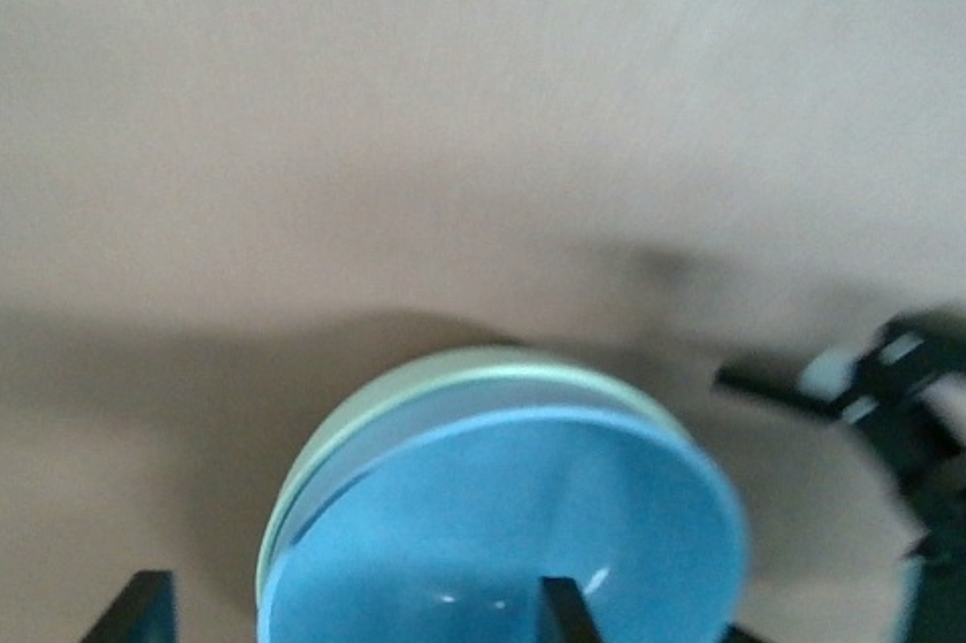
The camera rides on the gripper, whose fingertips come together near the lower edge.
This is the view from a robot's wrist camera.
How far ahead of your fingertips is the green bowl at pixel column 382, row 395, counting only the way the gripper faces?
A) 7 cm B) 5 cm
B

how far left-right is the blue bowl at pixel column 502, row 581 relative to the hand
A) left by 4 cm B) right by 4 cm
B

Tell me whether the jaws would still fall short of the blue bowl at pixel column 502, row 581 once pushed 20 cm along their axis.
A) Yes B) No
B

What lateral and vertical jog brings the TCP onto the line toward the green bowl at pixel column 382, row 395?
A) right by 0 cm / down by 4 cm B) right by 0 cm / up by 4 cm
B

